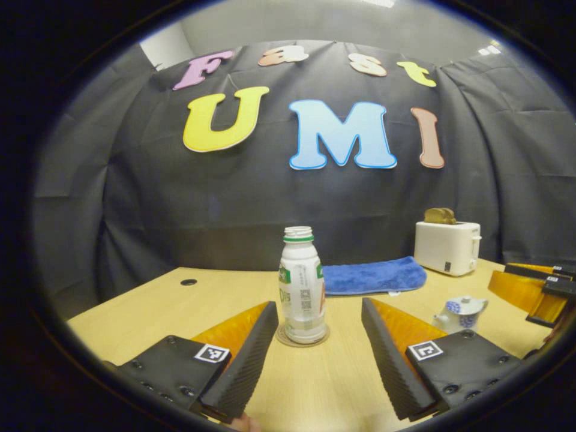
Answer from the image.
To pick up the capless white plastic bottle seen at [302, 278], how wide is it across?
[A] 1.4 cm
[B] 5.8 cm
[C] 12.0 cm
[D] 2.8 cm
[B]
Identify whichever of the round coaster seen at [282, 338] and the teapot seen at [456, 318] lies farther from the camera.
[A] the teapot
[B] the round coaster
[B]
